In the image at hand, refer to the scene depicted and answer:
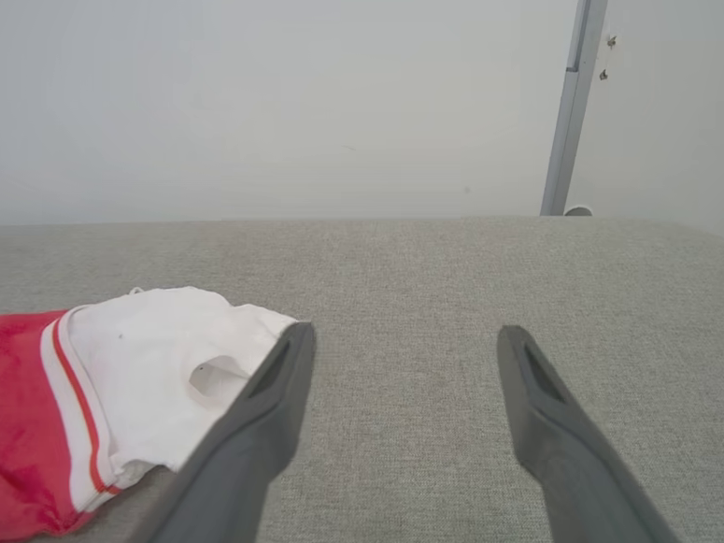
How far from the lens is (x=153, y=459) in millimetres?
208

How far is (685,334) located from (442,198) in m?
0.349

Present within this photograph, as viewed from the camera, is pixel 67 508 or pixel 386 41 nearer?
pixel 67 508

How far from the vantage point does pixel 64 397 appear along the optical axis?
0.231 meters

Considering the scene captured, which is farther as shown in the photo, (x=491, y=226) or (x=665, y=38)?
(x=665, y=38)

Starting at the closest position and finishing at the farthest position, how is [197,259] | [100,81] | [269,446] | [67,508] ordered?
[269,446] → [67,508] → [197,259] → [100,81]

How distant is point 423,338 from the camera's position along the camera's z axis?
0.927 ft

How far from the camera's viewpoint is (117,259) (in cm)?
37.9

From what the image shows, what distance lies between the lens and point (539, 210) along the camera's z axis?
1.936 feet

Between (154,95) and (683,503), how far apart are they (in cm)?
57.9

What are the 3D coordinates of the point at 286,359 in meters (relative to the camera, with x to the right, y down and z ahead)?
(-0.015, 0.018, 0.098)

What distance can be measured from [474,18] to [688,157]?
377 millimetres

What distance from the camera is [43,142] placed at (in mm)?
559

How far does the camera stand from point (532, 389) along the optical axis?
8.5 cm

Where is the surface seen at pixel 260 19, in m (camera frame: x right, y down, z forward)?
(-0.104, -0.259, 0.475)

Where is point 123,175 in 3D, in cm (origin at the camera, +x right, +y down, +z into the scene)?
(-28.7, -11.7, 58.1)

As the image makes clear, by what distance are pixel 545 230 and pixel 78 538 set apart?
0.369 meters

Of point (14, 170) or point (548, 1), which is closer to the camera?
point (548, 1)

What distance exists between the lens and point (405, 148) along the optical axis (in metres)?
0.549

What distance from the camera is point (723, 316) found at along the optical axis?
296 mm

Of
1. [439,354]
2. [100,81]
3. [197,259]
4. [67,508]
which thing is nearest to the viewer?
[67,508]

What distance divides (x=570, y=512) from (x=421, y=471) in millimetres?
158

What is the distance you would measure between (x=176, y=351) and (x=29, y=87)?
0.457m
